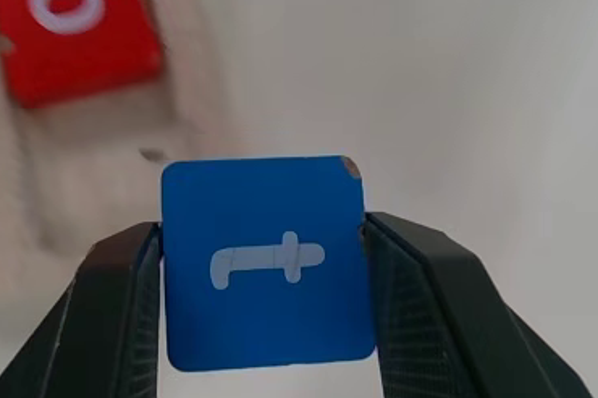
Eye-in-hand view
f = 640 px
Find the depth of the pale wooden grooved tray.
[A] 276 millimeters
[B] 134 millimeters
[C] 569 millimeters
B
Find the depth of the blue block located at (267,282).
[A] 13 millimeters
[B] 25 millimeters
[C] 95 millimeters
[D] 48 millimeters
C
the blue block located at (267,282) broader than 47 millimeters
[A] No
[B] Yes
A
